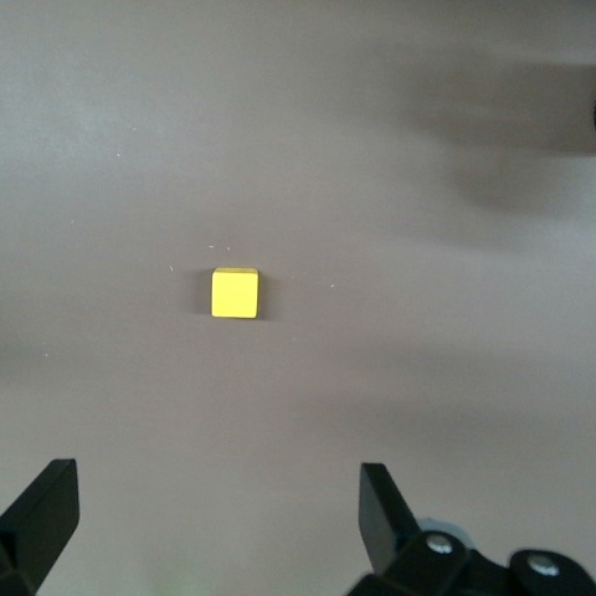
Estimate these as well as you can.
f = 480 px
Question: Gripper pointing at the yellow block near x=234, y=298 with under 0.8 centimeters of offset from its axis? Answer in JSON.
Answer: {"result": false}

